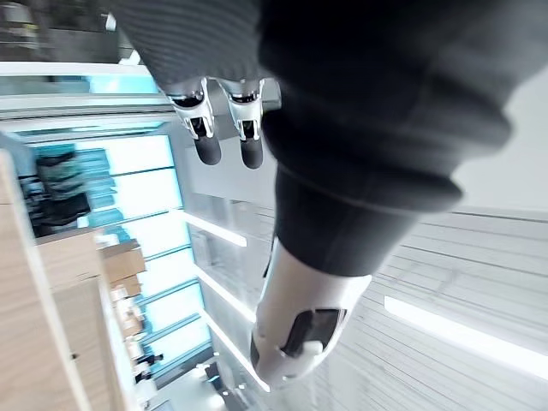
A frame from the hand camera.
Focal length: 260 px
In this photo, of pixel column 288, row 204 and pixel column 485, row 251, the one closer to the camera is pixel column 288, row 204.
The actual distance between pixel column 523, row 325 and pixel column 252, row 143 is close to 235.1 cm.
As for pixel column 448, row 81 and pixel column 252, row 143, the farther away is pixel column 252, row 143.
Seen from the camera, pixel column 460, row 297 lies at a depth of 202.8 cm.
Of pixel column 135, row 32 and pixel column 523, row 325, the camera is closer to pixel column 135, row 32.
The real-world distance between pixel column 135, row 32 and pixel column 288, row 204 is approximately 5.3 cm.
